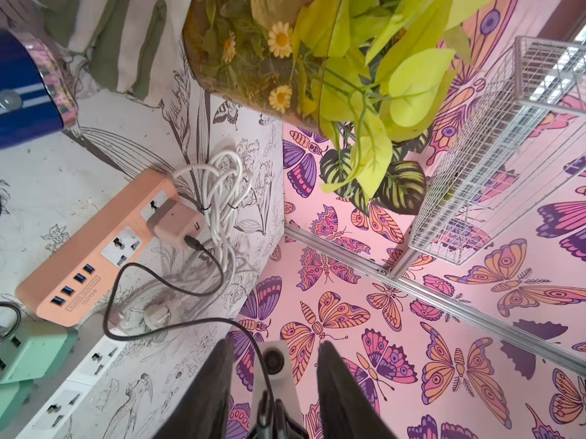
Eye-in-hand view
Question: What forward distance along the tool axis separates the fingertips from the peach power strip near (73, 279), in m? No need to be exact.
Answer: 0.11 m

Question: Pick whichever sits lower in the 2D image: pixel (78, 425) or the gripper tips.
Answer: pixel (78, 425)

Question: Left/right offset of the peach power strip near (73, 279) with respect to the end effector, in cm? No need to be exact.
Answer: left 18 cm

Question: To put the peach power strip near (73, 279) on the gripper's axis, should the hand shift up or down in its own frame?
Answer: down

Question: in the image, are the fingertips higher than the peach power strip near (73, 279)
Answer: no

